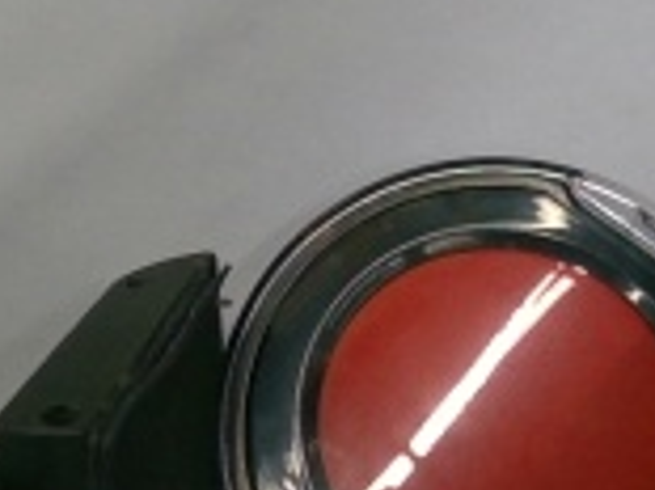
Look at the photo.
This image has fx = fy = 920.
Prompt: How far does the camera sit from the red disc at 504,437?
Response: I'd estimate 3.3 inches.

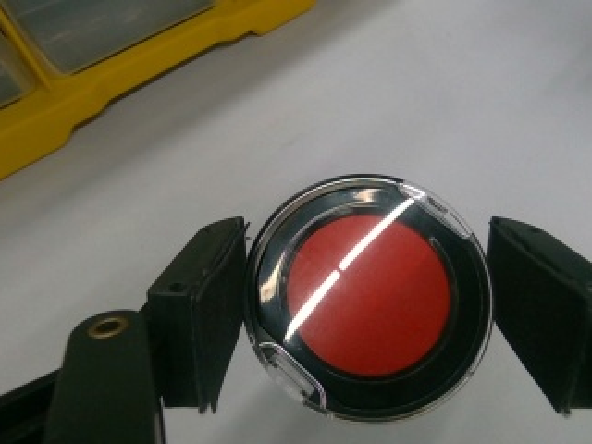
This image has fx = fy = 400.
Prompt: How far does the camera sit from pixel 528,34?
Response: I'd estimate 11.0 inches.

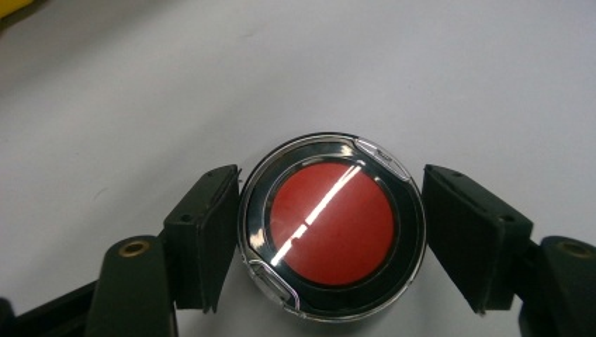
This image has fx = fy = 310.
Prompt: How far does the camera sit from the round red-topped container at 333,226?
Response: I'd estimate 3.3 inches.

